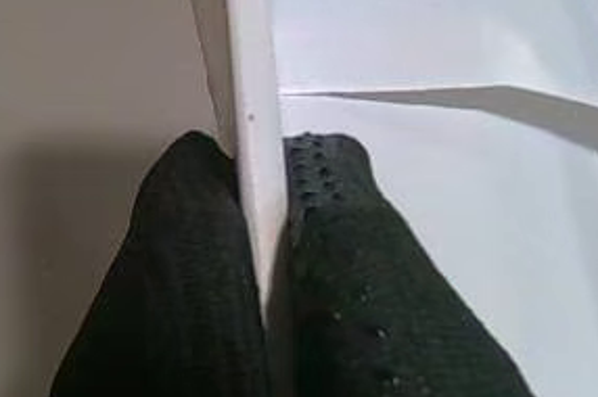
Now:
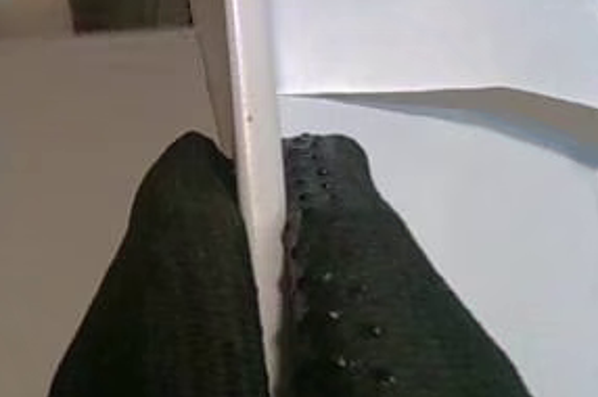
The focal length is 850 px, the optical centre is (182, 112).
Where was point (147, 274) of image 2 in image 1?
on the gripper
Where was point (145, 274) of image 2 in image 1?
on the gripper
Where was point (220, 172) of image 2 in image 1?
on the gripper
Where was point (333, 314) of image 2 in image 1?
on the gripper
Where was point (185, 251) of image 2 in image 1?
on the gripper
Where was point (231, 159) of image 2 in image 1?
on the gripper
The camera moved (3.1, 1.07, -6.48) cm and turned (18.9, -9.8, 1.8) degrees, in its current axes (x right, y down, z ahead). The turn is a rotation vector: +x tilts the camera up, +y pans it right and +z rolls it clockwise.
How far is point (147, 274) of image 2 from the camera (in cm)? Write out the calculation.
Same point in image 1: it moves with the camera, so can't triangulate
Depth by eye ≈ 6.8 cm
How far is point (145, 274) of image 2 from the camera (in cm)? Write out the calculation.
Same point in image 1: it moves with the camera, so can't triangulate
Depth by eye ≈ 6.8 cm
